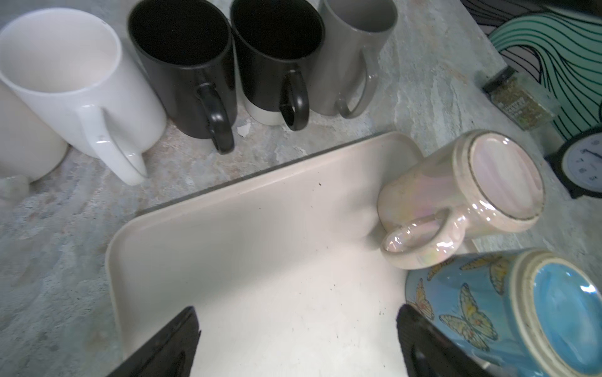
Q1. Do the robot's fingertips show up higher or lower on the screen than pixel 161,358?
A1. higher

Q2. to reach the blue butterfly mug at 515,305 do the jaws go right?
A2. yes

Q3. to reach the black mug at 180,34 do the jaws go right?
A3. no

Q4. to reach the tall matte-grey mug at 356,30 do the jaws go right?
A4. yes

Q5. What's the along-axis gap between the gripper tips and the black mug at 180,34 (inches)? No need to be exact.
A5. 8 in

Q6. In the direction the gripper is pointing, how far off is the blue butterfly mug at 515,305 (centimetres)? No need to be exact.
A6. 3 cm

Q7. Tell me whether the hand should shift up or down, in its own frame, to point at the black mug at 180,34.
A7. up

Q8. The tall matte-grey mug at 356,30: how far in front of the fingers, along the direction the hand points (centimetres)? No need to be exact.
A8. 17 cm

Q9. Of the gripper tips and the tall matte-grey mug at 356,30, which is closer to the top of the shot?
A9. the tall matte-grey mug at 356,30

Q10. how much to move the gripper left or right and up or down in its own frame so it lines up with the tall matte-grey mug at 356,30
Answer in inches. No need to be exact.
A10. right 2 in / up 5 in

